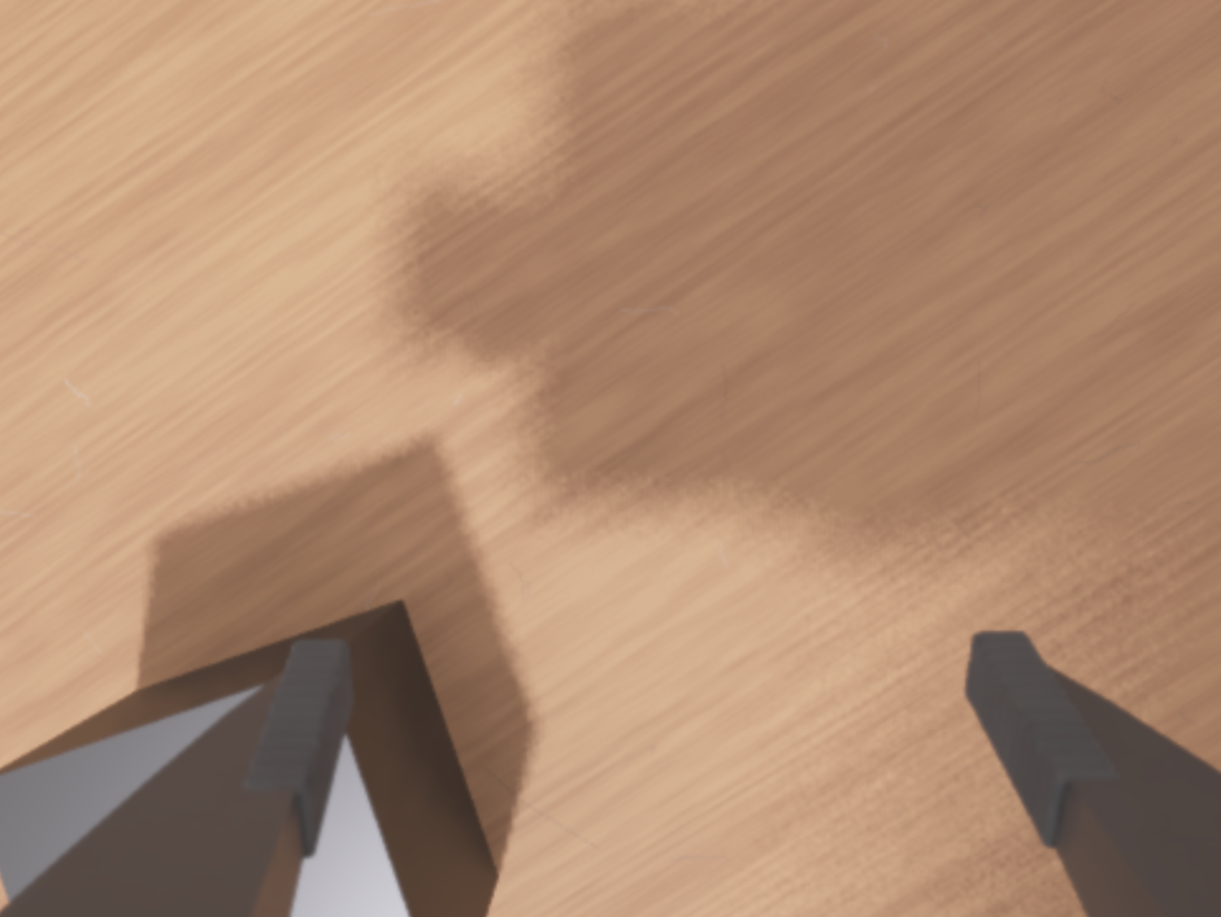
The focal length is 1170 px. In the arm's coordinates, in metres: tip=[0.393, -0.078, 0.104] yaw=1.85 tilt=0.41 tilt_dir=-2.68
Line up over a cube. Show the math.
Cube: at (371, 865)
Going straight down, the gripper lands at: (655, 574)
Error right in the picture ≈ -0.034 m
Error up in the picture ≈ -0.027 m
Picture right, in the arm's axes = (cos(yaw), sin(yaw)) = (cos(1.85), sin(1.85)) = (-0.276, 0.961)
Picture up, in the arm's axes = (-sin(yaw), cos(yaw)) = (-0.961, -0.276)
Move = error right × picture right + error up × picture up = -0.034 × (-0.276, 0.961) + (-0.027) × (-0.961, -0.276) = (0.035, -0.025) m
Target = tip + move = (0.393, -0.078) + (0.035, -0.025) = (0.428, -0.103) m
Length of the move = √(0.035² + (-0.025)²) = 0.043 m
Lined up to begin with (within 0.02 m)? 0.043 ≥ 0.02, so no
